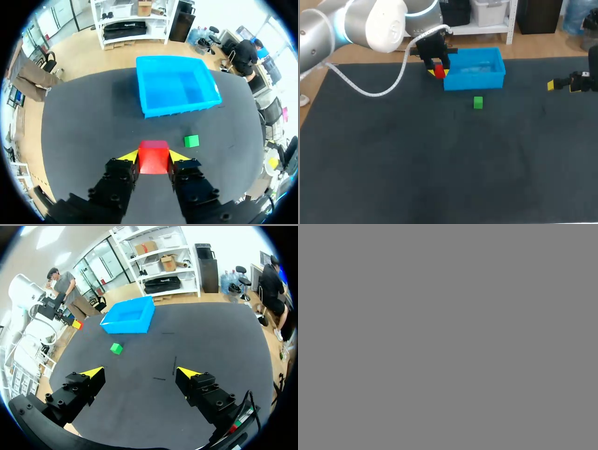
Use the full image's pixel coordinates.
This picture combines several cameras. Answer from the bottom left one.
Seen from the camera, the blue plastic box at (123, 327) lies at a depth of 39.7 cm.
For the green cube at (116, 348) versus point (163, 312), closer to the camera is the green cube at (116, 348).
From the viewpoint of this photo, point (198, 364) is 23.2 cm away.
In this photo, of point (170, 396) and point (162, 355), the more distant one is point (162, 355).
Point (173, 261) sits 121.4 cm from the camera.
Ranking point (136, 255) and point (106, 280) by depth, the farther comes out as point (106, 280).
